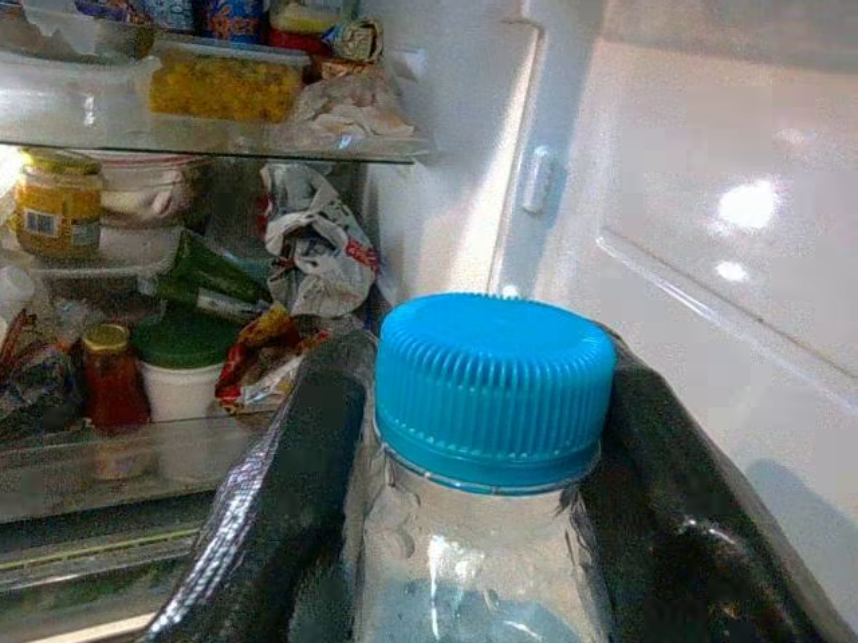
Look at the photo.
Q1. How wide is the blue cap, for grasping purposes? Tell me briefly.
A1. Maybe 2.9cm.

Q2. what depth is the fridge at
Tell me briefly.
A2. The camera is 23.3cm from the fridge.

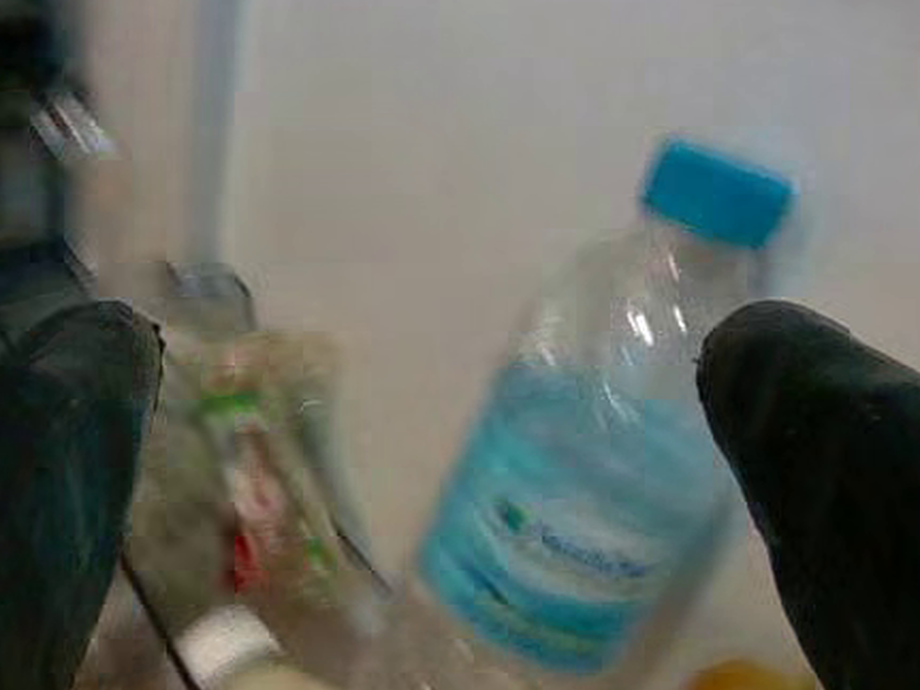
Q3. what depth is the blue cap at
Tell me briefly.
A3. The camera is 18.4cm from the blue cap.

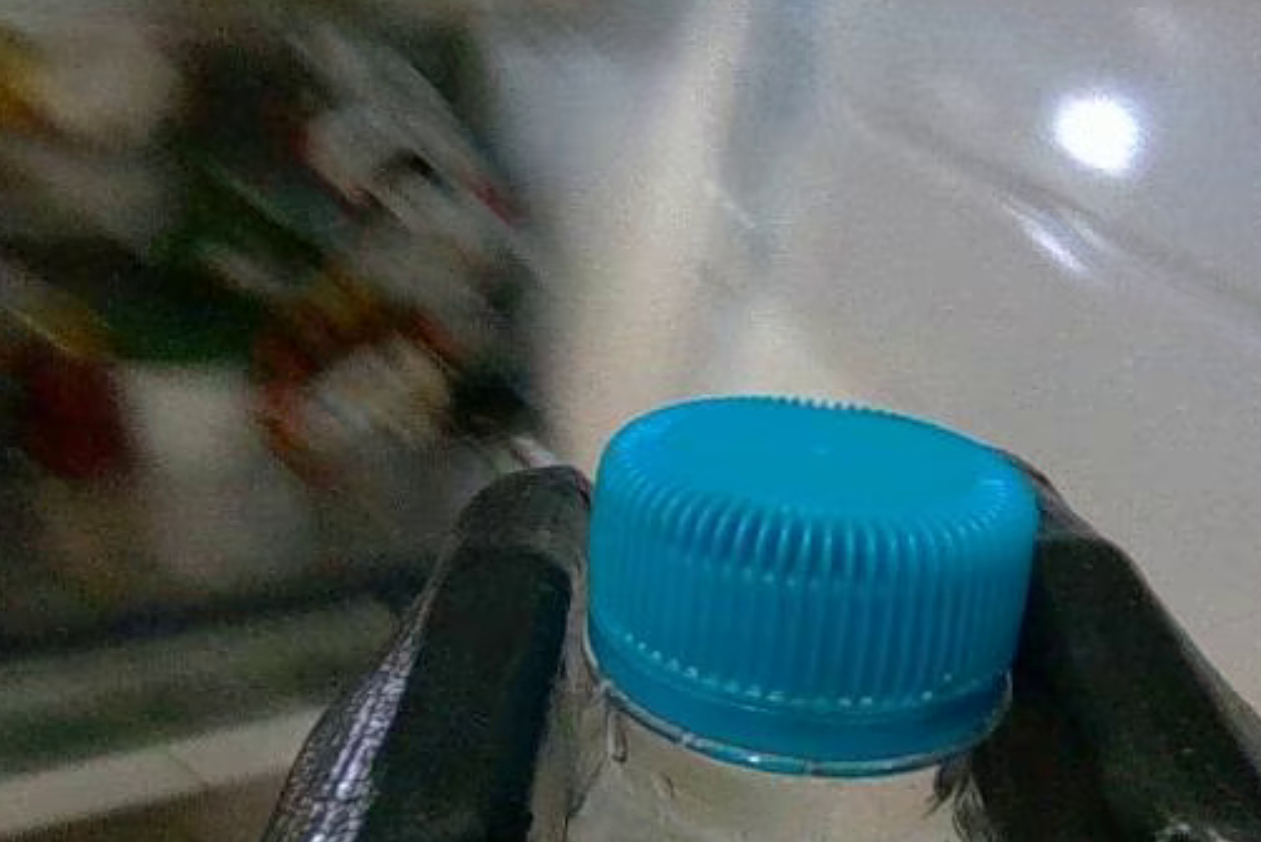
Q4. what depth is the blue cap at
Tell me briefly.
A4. The camera is 5.9cm from the blue cap.

